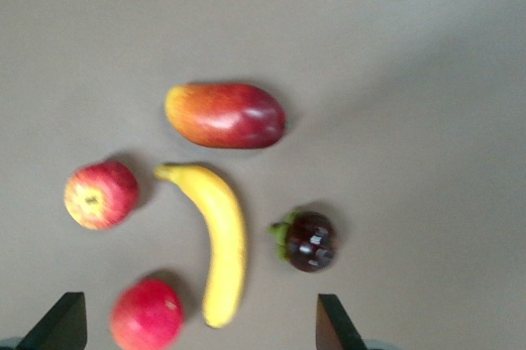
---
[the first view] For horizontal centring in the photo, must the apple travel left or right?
Right
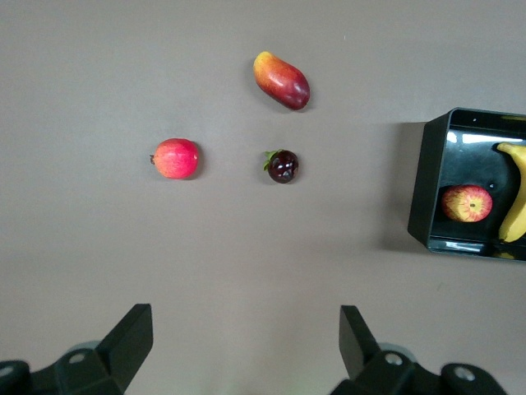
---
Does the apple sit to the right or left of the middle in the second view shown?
Right
